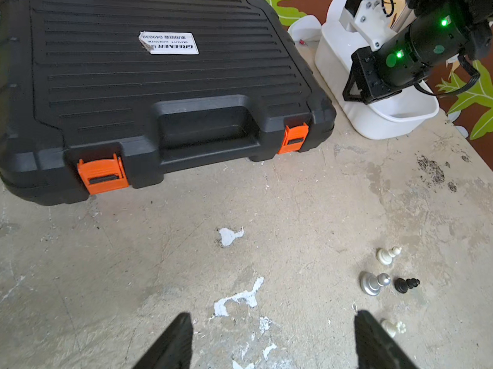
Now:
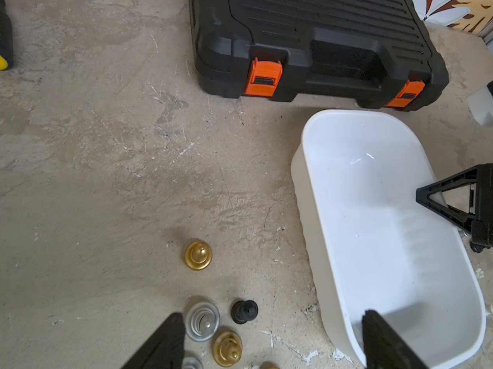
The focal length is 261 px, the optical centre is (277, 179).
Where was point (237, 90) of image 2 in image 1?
[78, 194]
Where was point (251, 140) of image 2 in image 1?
[109, 246]
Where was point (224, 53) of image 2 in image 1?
[27, 169]
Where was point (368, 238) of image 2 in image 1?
[268, 324]
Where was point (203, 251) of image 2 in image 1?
out of view
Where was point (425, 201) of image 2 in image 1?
moved
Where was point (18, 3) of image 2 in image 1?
out of view
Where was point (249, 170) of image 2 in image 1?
[105, 288]
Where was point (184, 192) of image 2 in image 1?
[7, 350]
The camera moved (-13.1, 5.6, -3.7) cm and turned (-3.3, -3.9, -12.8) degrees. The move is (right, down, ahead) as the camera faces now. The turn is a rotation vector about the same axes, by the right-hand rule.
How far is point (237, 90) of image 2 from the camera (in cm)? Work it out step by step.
In image 1: (78, 194)
Lens distortion: small, but non-square pixels can throw off triangulation
Depth ≈ 31.0 cm
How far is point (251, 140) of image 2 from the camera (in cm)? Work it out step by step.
In image 1: (109, 246)
Lens distortion: small
Without the rotation = (109, 246) rotated by (3.3, 3.9, 12.8) degrees = (126, 193)
Parallax in x = 126 - 251 = -125 px
Pixels from centre = 126 - 277 = -151 px
Depth = (focal length · move right - pixels from centre · move ahead) / parallax = (261 · (-13.1) - (-151) · (-3.7)) / (-125) = (-3419.1 - 558.7) / (-125) = -3977.8 / (-125) = 31.8 cm
